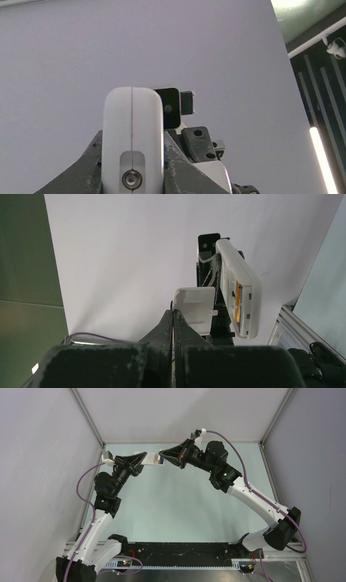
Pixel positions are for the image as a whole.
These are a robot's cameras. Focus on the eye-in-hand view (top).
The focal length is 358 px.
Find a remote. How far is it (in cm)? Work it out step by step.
Position in the image: (132, 144)
Edges: (102, 187), (162, 189)
Size in pixels = √((162 − 102)² + (189 − 187)²) = 60 px
Physical size ≈ 1.6 cm
Distance from the camera = focal length × physical size / size in pixels = 358 × 1.6 / 60 = 9.5 cm
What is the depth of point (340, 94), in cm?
245.6
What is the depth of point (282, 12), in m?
2.232
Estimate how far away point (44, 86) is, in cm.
91.5
